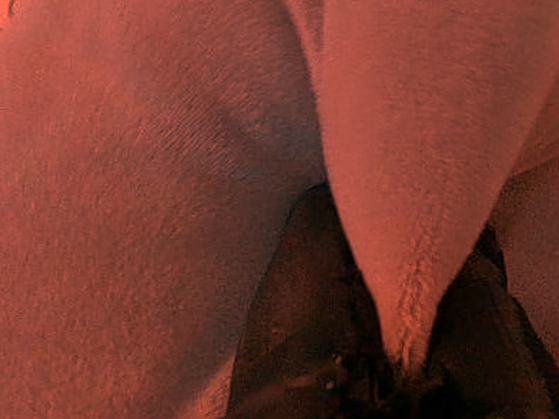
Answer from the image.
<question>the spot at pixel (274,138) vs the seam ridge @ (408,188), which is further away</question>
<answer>the spot at pixel (274,138)</answer>
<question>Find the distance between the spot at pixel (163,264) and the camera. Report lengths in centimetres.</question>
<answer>about 8.5 cm</answer>
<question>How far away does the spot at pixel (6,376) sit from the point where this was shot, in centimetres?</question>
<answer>about 8.1 cm</answer>
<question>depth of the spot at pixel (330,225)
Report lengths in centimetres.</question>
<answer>about 6.7 cm</answer>
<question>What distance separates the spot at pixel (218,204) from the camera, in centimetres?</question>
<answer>about 8.5 cm</answer>
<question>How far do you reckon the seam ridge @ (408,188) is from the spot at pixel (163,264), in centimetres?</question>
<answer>about 4.0 cm</answer>
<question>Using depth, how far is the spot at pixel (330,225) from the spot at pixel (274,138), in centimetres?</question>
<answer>about 2.3 cm</answer>
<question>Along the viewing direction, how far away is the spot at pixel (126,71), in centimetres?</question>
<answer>about 9.0 cm</answer>
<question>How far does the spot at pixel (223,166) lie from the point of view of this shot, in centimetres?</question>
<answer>about 8.6 cm</answer>
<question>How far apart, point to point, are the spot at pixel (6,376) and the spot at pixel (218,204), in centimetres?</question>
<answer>about 3.6 cm</answer>
